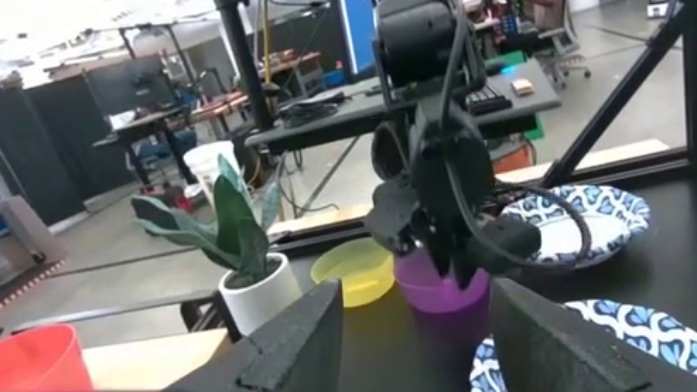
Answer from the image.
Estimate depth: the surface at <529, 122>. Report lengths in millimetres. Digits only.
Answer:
1141
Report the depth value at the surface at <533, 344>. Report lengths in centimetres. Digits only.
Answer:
7.9
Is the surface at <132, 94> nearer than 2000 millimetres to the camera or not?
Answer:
No.
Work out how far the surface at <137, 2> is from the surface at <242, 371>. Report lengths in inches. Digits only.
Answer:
237.2
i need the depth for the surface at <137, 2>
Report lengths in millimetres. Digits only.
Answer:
5218
